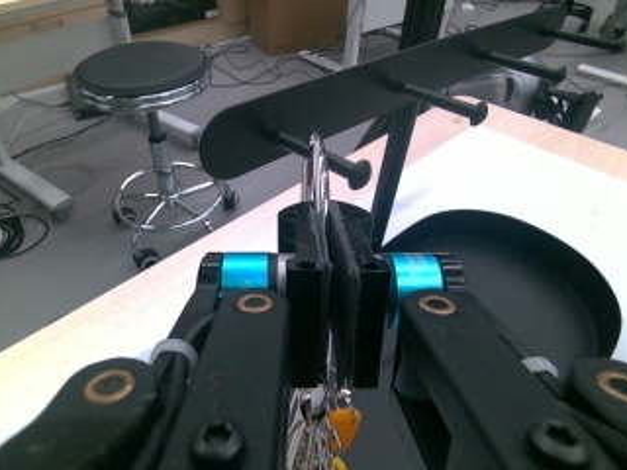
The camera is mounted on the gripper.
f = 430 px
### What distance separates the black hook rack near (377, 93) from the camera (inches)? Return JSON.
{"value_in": 6.8}

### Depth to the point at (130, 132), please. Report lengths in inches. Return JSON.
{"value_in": 68.3}

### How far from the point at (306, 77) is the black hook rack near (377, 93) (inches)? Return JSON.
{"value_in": 86.0}

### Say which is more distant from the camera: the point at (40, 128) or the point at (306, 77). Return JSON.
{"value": "point at (306, 77)"}

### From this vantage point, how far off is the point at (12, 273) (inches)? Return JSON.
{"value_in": 44.9}

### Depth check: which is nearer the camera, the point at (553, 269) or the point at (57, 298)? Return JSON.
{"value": "point at (553, 269)"}

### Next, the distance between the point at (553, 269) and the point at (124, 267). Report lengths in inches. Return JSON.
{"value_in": 43.6}

